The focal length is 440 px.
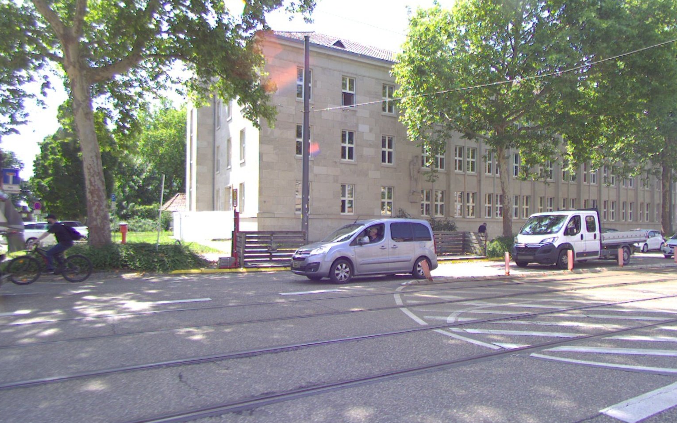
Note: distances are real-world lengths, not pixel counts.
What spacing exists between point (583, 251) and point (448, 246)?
920 centimetres

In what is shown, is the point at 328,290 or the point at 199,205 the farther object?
the point at 199,205

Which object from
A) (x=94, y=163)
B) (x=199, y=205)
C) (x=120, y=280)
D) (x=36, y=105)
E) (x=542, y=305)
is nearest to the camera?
(x=542, y=305)

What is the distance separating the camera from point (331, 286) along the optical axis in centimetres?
1021

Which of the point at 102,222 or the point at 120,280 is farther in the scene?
the point at 102,222

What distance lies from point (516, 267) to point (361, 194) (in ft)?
51.2

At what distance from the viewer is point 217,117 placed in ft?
121

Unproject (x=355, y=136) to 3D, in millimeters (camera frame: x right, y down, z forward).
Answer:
(1185, -4957, 29888)

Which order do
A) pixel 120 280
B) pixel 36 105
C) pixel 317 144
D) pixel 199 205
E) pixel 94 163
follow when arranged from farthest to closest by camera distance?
pixel 199 205, pixel 317 144, pixel 36 105, pixel 94 163, pixel 120 280

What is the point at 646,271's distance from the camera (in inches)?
550

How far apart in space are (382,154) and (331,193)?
8.57 metres

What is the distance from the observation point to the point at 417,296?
8869 mm

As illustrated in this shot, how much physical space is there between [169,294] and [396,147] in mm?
24557

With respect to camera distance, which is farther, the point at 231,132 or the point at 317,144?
the point at 231,132

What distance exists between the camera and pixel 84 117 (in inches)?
556

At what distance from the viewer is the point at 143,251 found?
14.7 m

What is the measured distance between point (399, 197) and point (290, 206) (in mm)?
8539

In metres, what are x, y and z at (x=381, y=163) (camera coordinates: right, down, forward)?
(3.07, -3.27, 30.78)

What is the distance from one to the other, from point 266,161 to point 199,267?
42.4 ft

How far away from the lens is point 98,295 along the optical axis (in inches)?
341

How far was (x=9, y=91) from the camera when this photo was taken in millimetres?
14416

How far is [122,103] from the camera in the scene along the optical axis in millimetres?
18814

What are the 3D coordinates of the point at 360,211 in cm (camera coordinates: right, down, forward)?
(156, 0, 2999)
